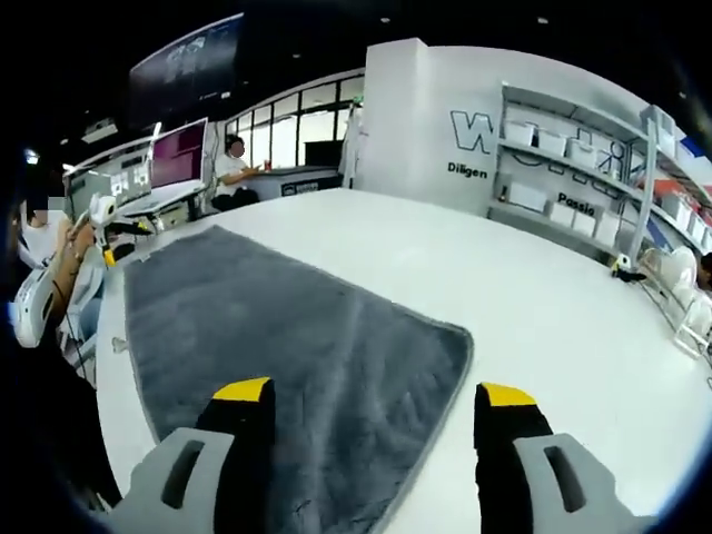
How far are the spot at (510, 345) and the spot at (388, 147) from each other in feet?
Best guess: 9.0 ft.
Which one is closer up, the spot at (488, 256) or the spot at (448, 144)?
It looks like the spot at (488, 256) is nearer.
Please tell me whether the spot at (283, 145) or the spot at (388, 147) is farther from the camera.
Probably the spot at (283, 145).
I'd like the distance from the camera to the spot at (383, 129). I need it in feet.
About 7.9 ft.
What depth does the camera see the spot at (510, 345) at in feet?
Approximately 0.8 ft.
distance from camera to the spot at (334, 364) in feet?
About 0.7 ft.
